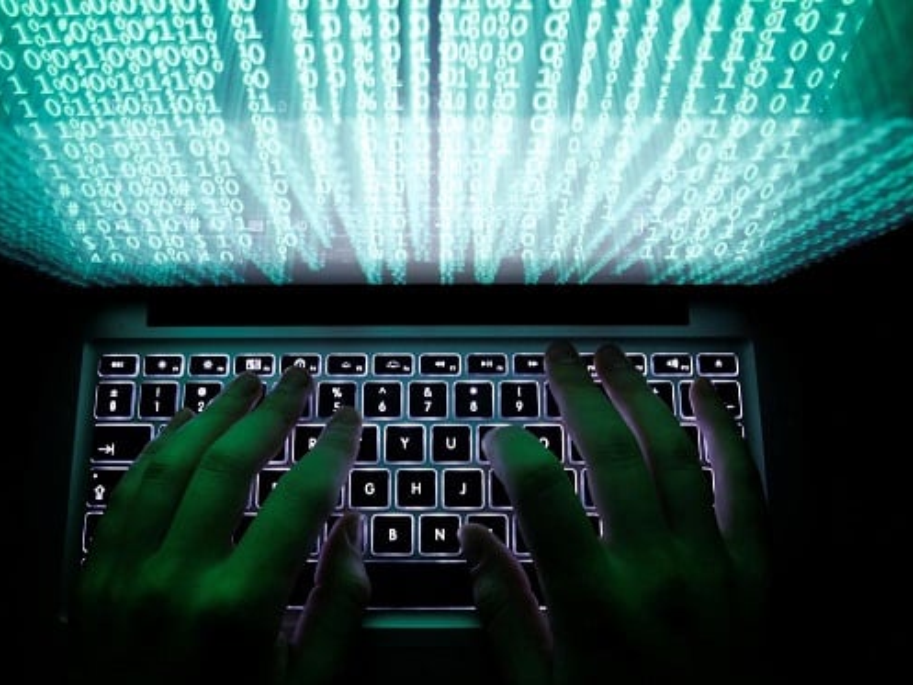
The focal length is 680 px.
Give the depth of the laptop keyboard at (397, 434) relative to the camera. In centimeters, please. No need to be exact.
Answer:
28 centimetres.
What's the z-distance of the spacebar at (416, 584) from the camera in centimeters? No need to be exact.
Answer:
27 centimetres.
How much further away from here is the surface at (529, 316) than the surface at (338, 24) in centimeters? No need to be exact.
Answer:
10 centimetres.
